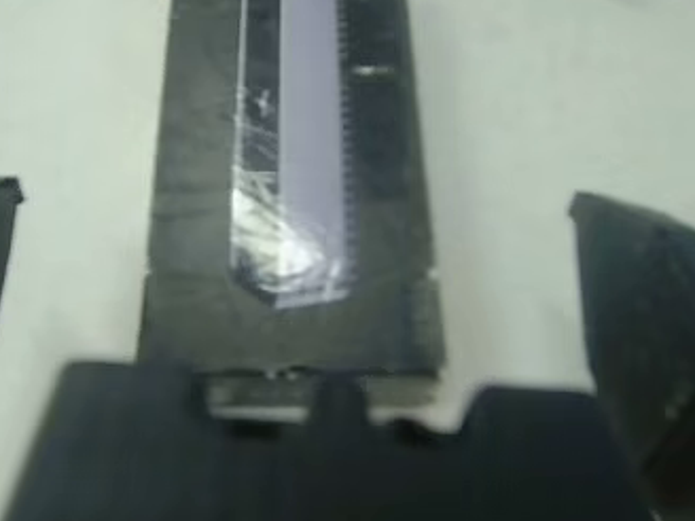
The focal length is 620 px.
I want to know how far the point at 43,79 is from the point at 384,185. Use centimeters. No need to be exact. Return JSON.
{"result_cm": 10}
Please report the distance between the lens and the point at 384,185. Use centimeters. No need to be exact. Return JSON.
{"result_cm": 12}
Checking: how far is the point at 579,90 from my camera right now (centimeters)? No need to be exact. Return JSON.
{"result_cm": 16}
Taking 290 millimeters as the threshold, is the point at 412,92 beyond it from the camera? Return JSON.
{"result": false}
